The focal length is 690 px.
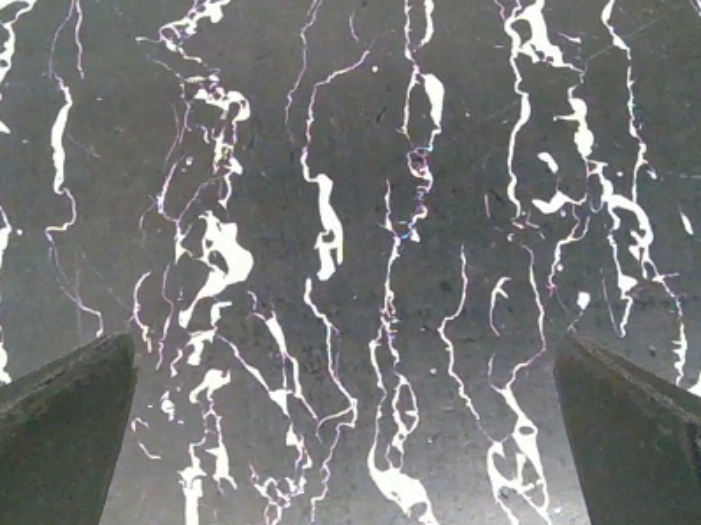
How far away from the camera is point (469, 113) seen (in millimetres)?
339

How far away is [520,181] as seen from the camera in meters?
0.332

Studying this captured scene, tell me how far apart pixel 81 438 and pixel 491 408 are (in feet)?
0.759

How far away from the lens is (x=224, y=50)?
1.182 feet

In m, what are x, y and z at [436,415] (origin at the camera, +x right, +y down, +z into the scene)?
(0.040, 0.071, 0.322)

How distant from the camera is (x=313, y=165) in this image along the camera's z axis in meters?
0.346

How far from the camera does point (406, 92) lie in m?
0.345

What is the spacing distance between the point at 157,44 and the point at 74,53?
47 millimetres

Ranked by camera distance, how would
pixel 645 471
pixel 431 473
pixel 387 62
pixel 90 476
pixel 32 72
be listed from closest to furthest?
pixel 645 471 → pixel 90 476 → pixel 431 473 → pixel 387 62 → pixel 32 72

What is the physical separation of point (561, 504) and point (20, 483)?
267 mm

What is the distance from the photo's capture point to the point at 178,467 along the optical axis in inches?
13.17

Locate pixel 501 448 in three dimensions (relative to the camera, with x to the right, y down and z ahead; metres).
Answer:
(0.070, 0.086, 0.317)

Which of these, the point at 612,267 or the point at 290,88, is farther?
the point at 290,88

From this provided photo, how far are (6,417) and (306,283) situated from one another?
0.800 ft

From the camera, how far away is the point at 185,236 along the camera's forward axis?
1.146 feet

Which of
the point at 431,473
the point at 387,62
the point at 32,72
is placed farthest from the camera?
the point at 32,72

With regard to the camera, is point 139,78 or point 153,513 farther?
point 139,78

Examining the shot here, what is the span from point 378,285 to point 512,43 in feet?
0.450

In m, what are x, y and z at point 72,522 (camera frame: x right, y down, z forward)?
(-0.048, 0.045, 0.118)

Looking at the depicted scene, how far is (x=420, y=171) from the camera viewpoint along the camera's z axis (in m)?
0.338

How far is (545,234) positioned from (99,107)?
239 mm

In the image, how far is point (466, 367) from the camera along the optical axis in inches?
12.74

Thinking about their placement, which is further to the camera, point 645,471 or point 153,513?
point 153,513
